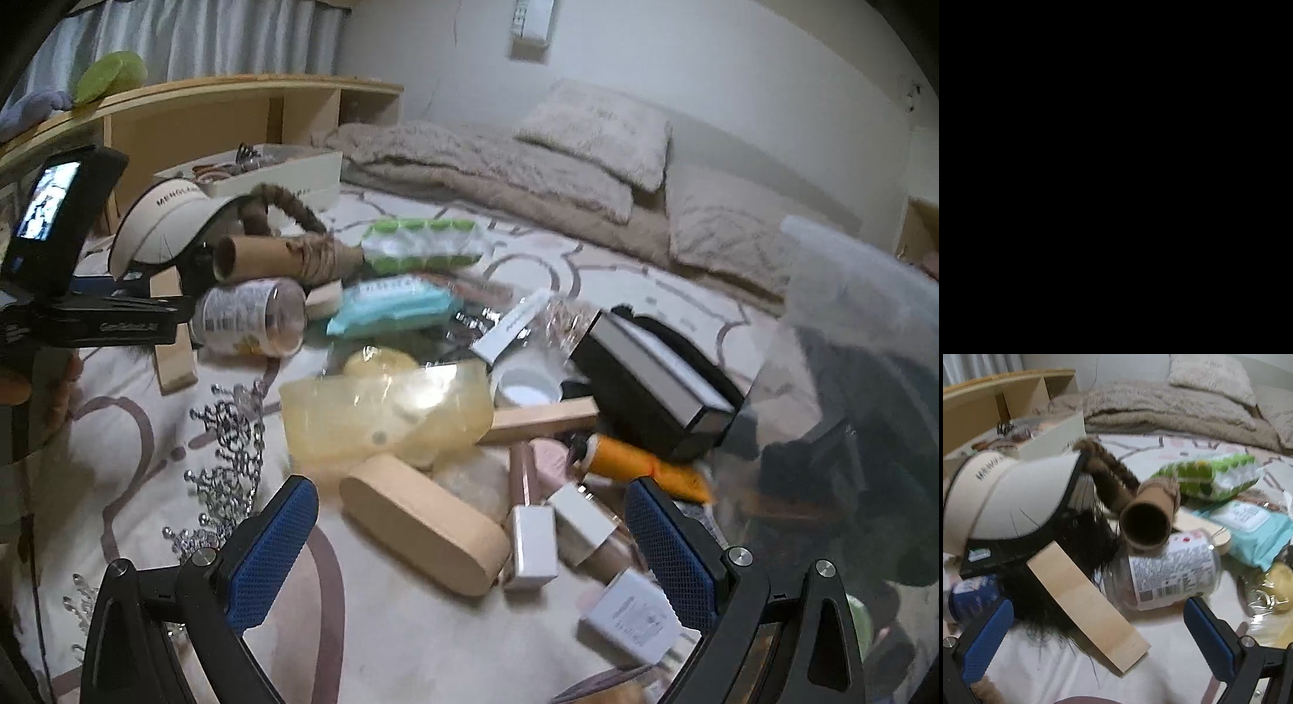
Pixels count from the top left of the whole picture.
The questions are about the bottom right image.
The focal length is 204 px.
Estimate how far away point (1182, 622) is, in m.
0.169
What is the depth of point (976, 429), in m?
0.678
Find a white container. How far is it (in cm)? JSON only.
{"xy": [1046, 441], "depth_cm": 35.4}
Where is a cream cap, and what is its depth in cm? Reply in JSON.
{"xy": [1006, 502], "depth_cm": 19.7}
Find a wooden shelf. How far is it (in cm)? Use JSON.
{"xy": [943, 416], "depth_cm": 49.3}
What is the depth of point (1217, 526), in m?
0.203
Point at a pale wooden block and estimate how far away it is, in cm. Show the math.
Position in the image: (1087, 606)
Opposite edges: (1072, 621), (1102, 594)
Apparent span = √((1102 − 1072)² + (621 − 594)²) = 40 px
Physical span ≈ 3.2 cm
Distance from the camera = focal length × physical span / apparent span = 204 × 3.2 / 40 = 16.3 cm
